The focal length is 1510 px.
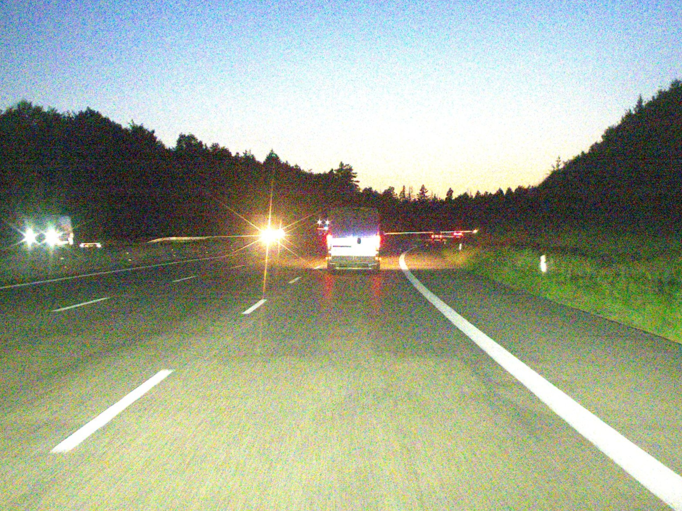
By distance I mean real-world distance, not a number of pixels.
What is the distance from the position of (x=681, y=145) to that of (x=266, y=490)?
71.3 m

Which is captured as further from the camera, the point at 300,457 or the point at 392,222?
the point at 392,222

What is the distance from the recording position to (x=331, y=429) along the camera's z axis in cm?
1201

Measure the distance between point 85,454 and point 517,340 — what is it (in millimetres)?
12387

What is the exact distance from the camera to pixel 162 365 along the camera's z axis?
57.1ft

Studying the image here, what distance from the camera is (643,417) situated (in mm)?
13020

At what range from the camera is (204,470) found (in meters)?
9.85

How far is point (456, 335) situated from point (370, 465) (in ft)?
41.9

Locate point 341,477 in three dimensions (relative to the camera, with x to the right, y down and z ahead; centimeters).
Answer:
(0, 141, 964)

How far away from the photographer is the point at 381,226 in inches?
2178

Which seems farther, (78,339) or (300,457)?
(78,339)

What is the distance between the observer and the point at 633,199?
2593 inches

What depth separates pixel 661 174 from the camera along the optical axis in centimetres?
7052

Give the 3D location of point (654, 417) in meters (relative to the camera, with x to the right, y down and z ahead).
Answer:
(2.72, 1.40, 13.05)

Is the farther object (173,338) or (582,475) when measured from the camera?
(173,338)

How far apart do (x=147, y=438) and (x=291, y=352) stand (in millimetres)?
8018

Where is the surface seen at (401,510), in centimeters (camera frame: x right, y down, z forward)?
(34, 143, 848)

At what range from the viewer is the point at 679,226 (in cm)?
4850

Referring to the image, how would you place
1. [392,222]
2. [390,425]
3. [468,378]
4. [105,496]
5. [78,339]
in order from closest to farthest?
[105,496]
[390,425]
[468,378]
[78,339]
[392,222]

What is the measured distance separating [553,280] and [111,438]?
30238 millimetres

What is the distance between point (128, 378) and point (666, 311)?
40.3 ft

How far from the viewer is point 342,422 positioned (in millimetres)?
12438

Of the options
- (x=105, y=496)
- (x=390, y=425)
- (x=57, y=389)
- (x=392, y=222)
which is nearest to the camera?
(x=105, y=496)
